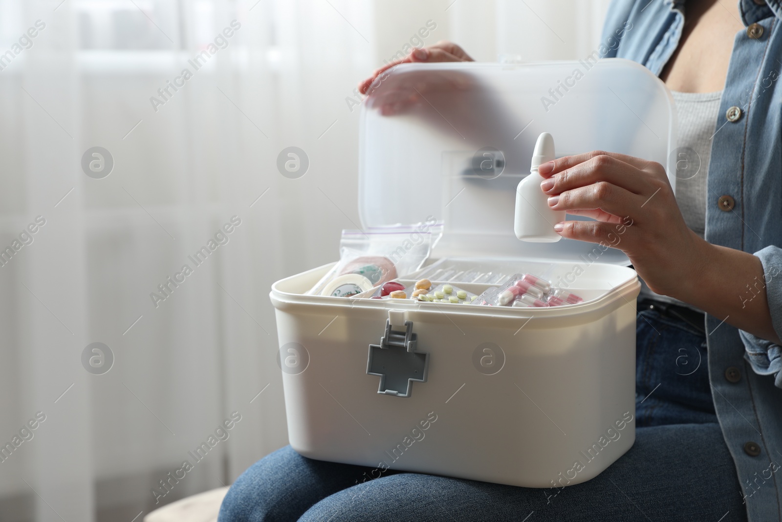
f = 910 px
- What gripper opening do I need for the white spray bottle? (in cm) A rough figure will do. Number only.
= 4
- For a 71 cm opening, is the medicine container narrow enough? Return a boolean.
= True
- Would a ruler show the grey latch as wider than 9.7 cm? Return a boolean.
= False
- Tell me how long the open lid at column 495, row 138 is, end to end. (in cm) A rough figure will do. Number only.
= 32
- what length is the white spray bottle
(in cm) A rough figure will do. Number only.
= 9
